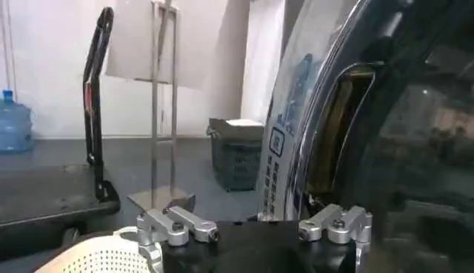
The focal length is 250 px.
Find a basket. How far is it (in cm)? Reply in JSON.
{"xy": [235, 142], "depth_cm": 143.6}
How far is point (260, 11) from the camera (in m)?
1.742
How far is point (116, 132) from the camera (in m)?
2.668
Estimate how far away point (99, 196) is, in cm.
90.2
